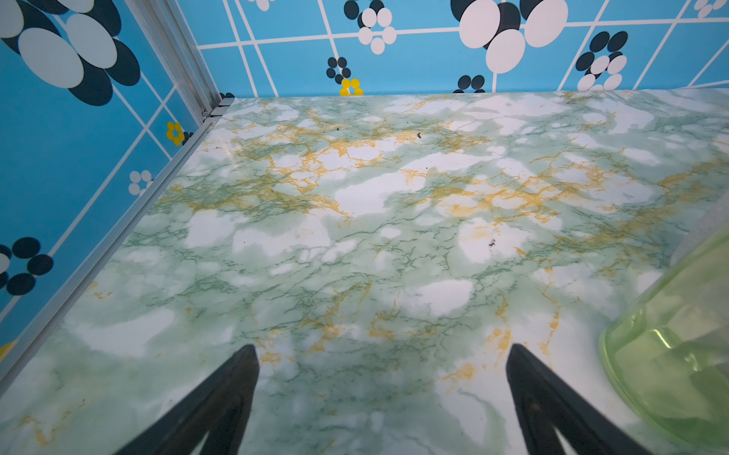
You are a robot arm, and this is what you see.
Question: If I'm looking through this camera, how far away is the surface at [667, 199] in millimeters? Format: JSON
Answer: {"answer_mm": 240}

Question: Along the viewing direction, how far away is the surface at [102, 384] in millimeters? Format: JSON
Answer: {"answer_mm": 157}

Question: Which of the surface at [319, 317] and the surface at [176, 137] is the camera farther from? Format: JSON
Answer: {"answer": "surface at [176, 137]"}

